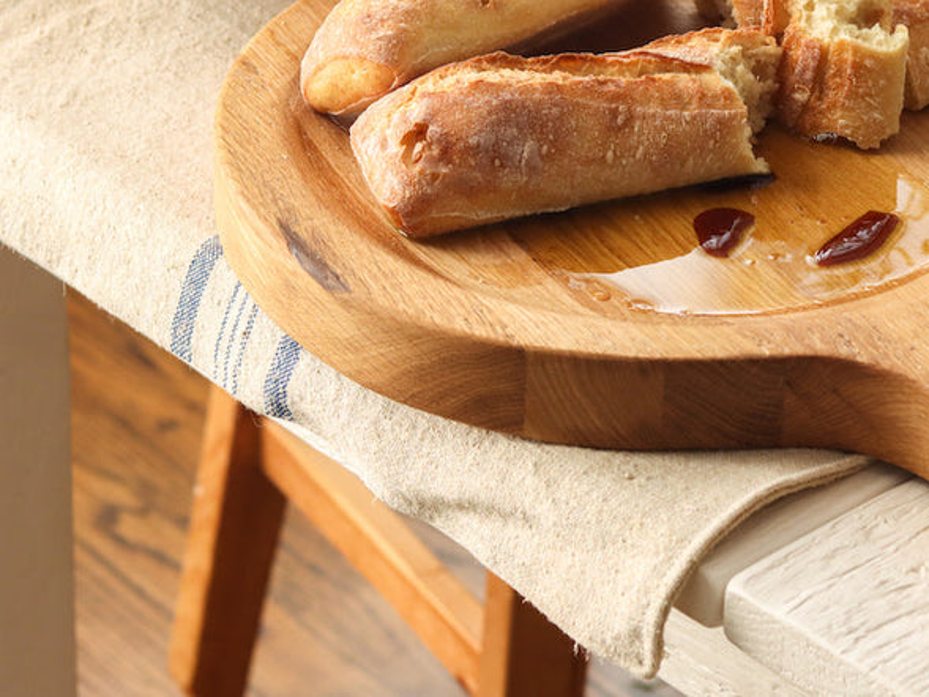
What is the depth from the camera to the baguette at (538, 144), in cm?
153.3
